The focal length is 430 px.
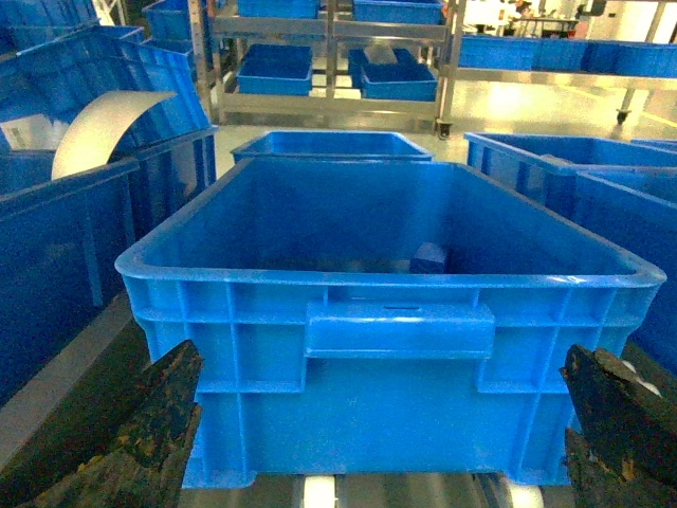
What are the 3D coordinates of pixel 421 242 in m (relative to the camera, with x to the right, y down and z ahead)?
(0.111, -0.033, 0.649)

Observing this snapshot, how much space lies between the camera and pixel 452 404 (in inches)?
10.75

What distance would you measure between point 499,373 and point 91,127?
1.828 feet

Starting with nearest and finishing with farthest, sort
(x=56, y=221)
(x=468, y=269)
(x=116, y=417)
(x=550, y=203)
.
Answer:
(x=116, y=417) → (x=56, y=221) → (x=468, y=269) → (x=550, y=203)

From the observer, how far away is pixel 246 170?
1.857 ft

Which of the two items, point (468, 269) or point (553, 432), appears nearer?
point (553, 432)

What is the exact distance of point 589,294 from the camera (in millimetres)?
240

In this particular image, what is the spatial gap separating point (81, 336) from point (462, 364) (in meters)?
0.375

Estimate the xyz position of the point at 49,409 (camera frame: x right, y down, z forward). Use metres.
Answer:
(-0.234, 0.113, 0.334)

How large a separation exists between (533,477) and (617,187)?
0.368m

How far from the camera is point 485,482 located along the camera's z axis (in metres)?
0.308

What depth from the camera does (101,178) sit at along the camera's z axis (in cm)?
48.7

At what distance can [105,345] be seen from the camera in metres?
0.413

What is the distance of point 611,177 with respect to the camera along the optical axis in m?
0.596

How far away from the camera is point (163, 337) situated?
24.4 cm

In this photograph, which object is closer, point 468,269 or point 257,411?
point 257,411

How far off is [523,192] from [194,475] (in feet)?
2.168

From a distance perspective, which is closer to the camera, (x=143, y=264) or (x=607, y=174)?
(x=143, y=264)

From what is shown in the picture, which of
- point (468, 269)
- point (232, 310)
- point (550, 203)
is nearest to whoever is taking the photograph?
point (232, 310)

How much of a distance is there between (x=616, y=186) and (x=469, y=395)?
0.382 m

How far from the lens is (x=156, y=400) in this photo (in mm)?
79

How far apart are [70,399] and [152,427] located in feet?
1.132

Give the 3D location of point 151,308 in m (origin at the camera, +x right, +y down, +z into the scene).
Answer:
(-0.109, 0.024, 0.237)
